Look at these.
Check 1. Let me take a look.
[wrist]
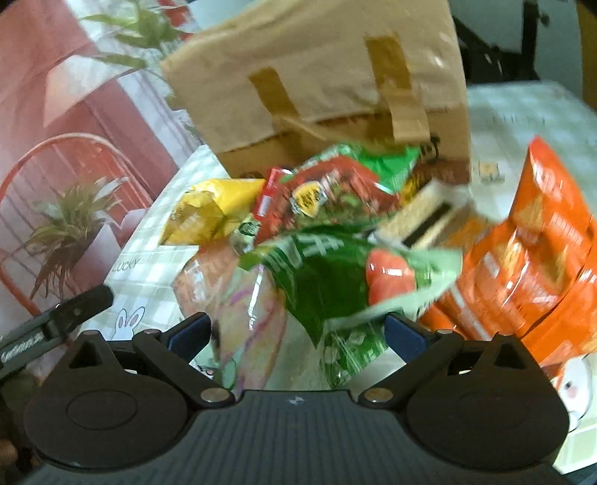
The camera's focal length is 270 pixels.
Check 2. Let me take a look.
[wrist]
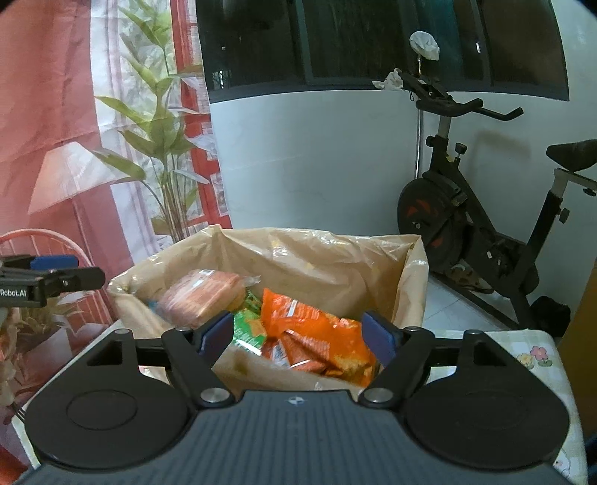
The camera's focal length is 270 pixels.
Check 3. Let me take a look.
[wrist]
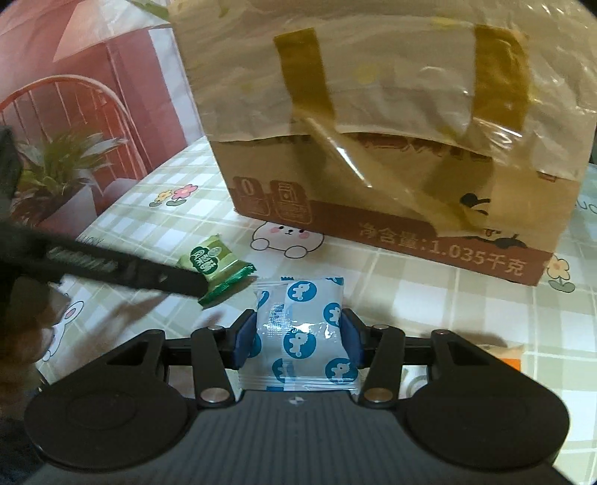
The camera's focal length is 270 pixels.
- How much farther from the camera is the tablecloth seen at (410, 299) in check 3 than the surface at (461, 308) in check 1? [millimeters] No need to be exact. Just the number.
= 39
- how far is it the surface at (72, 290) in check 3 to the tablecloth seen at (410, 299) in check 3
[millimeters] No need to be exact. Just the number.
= 367
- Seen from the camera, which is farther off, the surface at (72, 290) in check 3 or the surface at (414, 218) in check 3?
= surface at (72, 290) in check 3
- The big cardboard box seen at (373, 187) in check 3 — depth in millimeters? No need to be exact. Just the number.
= 101
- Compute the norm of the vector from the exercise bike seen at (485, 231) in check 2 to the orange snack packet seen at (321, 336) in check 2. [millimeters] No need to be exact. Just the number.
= 971
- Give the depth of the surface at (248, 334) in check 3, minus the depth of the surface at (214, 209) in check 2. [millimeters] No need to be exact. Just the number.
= -726
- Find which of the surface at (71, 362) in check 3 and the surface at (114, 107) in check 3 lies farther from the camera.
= surface at (114, 107) in check 3
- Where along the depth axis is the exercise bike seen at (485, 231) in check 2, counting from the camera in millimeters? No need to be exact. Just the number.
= 878
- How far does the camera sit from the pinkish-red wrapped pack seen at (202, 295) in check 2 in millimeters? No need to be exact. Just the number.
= 282
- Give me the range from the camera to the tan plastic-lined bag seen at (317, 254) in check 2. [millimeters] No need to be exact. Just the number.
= 324
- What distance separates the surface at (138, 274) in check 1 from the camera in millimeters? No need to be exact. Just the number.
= 390
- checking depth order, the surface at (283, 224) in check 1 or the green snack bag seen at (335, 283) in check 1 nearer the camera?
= green snack bag seen at (335, 283) in check 1
